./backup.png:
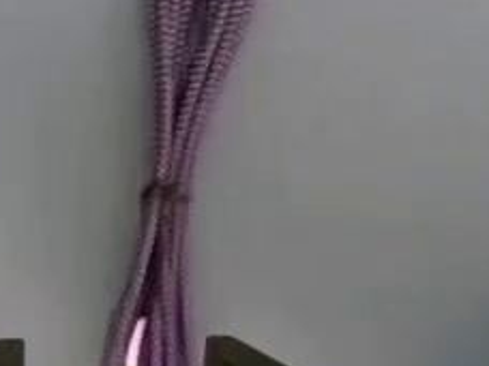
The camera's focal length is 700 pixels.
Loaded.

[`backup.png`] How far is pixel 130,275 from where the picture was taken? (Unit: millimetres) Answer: About 214 millimetres.
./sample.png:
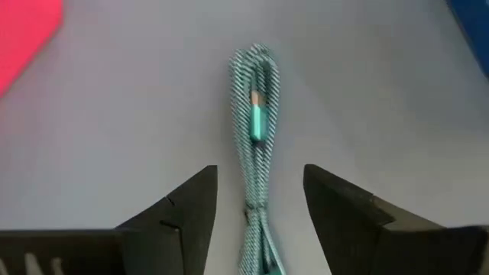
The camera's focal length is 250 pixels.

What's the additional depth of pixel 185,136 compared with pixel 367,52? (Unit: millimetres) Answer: About 24 millimetres.
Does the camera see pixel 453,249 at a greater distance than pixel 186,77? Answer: No.
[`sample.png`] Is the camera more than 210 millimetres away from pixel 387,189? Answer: No.
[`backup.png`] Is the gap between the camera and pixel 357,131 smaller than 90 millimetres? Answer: No.
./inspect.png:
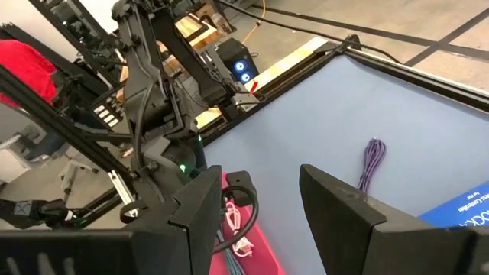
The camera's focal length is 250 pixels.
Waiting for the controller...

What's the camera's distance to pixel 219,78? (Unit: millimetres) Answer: About 649 millimetres.
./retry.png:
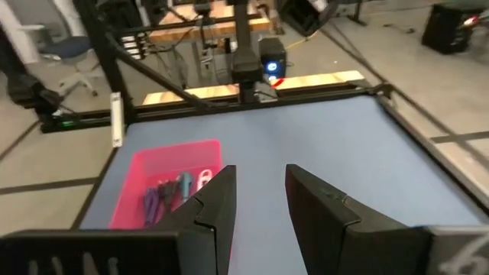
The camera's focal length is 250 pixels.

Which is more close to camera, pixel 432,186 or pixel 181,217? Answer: Pixel 181,217.
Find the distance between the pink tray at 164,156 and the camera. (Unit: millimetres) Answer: About 541 millimetres.
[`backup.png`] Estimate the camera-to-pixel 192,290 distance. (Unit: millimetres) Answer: About 221 millimetres.
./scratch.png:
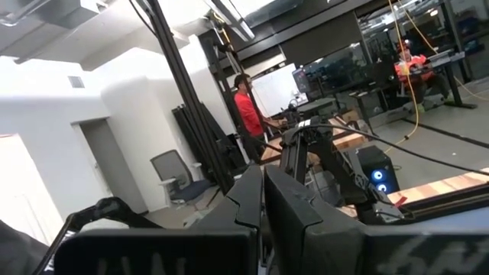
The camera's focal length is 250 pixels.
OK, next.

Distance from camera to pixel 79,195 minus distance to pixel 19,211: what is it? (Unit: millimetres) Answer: About 671 millimetres.
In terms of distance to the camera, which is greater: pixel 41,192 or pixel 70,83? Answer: Pixel 70,83.
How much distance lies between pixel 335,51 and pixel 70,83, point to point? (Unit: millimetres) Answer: About 4588 millimetres.
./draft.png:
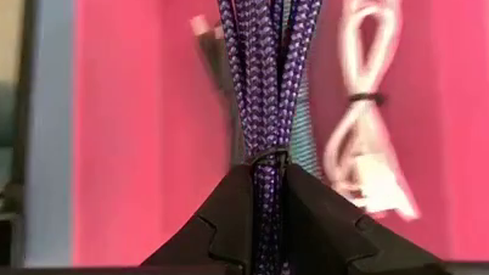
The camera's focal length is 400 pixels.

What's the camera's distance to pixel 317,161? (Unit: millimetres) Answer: About 215 millimetres.
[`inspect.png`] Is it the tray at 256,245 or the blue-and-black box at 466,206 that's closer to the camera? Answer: The blue-and-black box.
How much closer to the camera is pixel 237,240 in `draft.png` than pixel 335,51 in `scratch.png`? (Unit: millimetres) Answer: 4392 millimetres.
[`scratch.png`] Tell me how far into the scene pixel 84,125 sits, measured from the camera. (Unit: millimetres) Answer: About 4115 millimetres.
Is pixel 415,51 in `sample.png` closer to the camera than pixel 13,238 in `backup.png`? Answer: Yes.
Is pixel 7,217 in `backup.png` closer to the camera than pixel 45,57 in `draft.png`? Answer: Yes.
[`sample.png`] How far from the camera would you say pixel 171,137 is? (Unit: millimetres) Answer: About 158 millimetres.
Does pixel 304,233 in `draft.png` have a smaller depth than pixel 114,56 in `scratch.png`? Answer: Yes.
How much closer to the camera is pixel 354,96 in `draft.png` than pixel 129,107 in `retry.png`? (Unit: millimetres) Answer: 521 millimetres.
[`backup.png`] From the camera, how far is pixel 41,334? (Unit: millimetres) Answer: About 220 millimetres.
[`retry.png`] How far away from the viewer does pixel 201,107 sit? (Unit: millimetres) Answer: About 742 millimetres.
